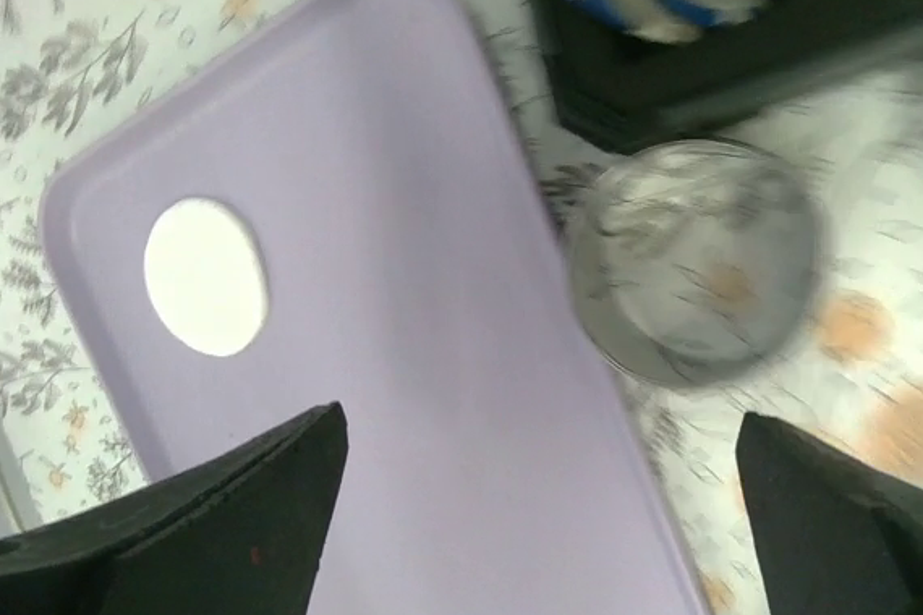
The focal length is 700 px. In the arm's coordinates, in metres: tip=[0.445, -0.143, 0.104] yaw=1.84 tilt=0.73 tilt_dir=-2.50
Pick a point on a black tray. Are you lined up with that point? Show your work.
Black tray: pixel (643, 93)
Spot straight below the gripper: (632, 347)
Gap right in the image ~ 0.012 m
Gap up in the image ~ 0.073 m
Image right, in the arm's axes = (cos(yaw), sin(yaw)) = (cos(1.84), sin(1.84)) = (-0.266, 0.964)
Image up, in the arm's axes = (-sin(yaw), cos(yaw)) = (-0.964, -0.266)
Move = gap right * image right + gap up * image up = 0.012 * (-0.266, 0.964) + 0.073 * (-0.964, -0.266) = (-0.074, -0.008) m
Target = tip + move = (0.445, -0.143) + (-0.074, -0.008) = (0.371, -0.151) m
Distance to move = sqrt((-0.074)**2 + (-0.008)**2) = 0.074 m
Lined up (within 0.02 m)? 0.074 >= 0.02, so no
